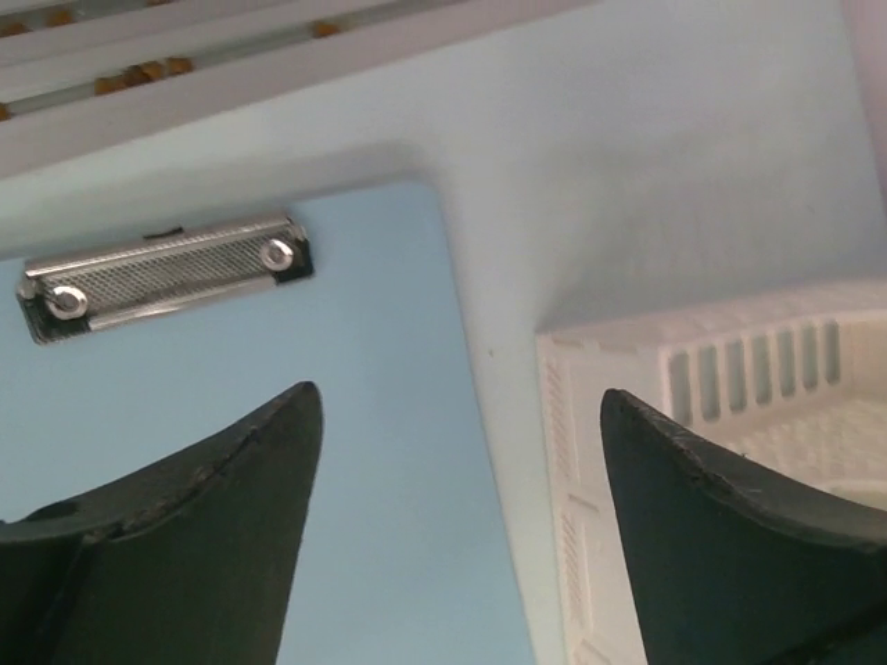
**Question:** What translation vector, in m, points from the camera to the metal clip? Axes: x right, y down, z forward.
**Answer:** -0.108, -0.022, 0.214

